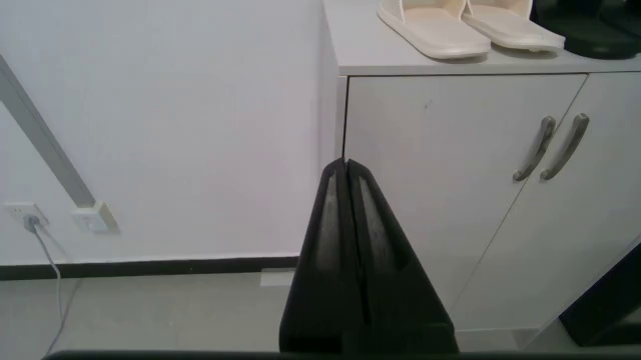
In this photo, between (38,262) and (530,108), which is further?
(38,262)

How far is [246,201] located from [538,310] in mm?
647

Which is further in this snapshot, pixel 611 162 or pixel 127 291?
pixel 127 291

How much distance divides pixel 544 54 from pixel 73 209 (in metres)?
0.852

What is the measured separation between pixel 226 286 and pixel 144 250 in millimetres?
225

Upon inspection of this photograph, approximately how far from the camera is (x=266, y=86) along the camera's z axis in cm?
55.3

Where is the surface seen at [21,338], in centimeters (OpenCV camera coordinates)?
(-69.9, 36.6, 75.5)

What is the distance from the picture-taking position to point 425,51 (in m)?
0.286

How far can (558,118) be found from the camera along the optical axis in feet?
1.108

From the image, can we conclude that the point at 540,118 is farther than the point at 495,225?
No

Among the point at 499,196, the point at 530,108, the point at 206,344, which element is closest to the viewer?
the point at 530,108

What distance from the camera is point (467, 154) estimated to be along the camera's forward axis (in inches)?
14.03

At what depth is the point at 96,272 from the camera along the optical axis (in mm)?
837

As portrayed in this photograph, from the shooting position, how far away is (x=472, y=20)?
321 mm

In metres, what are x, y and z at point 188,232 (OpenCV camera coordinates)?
(-0.309, 0.116, 0.774)

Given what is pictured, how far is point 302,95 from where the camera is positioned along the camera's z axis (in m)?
0.564

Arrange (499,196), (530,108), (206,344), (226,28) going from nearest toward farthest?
(530,108) → (499,196) → (226,28) → (206,344)

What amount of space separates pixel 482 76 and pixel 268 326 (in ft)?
2.365

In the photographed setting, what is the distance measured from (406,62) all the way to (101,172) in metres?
0.633

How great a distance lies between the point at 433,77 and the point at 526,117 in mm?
123

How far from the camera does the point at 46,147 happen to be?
1.926ft

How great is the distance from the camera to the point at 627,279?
0.628 metres

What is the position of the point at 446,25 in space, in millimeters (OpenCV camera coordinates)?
(125, -155, 309)
